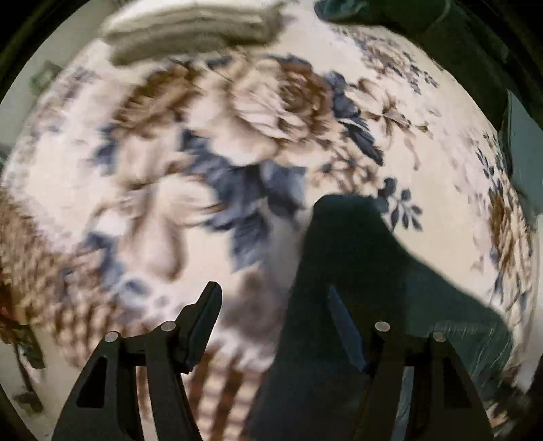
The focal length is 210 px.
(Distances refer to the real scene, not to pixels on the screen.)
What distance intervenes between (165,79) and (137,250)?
0.24 meters

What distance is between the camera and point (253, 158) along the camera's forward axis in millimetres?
183

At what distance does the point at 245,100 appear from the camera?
199 millimetres

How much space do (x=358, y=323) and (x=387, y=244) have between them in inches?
4.49

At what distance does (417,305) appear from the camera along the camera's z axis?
148mm

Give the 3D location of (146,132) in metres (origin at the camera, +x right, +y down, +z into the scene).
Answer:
(-0.146, -0.112, 0.187)

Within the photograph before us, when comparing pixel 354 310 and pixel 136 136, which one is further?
pixel 136 136

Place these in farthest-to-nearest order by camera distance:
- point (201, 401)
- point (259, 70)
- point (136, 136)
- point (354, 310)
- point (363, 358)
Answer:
1. point (259, 70)
2. point (136, 136)
3. point (201, 401)
4. point (354, 310)
5. point (363, 358)

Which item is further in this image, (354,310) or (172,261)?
(172,261)

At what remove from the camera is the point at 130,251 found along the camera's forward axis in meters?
0.16

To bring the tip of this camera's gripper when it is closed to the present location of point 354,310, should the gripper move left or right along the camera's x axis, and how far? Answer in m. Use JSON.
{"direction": "right", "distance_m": 0.036}

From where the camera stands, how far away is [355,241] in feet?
0.54

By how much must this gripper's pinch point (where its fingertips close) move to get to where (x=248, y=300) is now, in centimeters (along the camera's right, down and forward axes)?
(-2.0, 2.1, 2.8)

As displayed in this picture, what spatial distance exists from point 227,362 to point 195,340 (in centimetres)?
10.1

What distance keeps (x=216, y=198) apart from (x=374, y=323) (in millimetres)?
151

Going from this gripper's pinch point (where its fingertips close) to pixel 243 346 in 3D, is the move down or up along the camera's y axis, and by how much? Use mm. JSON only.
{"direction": "down", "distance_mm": 60}

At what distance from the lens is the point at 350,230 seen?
0.546 ft

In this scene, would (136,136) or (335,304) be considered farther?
(136,136)

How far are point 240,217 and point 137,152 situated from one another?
5.63 inches

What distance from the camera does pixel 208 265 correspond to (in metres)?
0.16

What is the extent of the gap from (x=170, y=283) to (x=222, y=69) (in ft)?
0.88

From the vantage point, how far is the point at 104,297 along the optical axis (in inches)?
5.87

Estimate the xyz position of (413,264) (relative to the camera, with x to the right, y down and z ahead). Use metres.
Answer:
(0.132, 0.032, 0.163)

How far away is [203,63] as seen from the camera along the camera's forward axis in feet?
0.70

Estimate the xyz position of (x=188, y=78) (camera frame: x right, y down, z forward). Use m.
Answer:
(-0.115, -0.205, 0.207)

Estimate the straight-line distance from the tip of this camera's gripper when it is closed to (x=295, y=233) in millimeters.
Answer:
54

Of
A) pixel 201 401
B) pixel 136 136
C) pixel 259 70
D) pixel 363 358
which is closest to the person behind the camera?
pixel 363 358
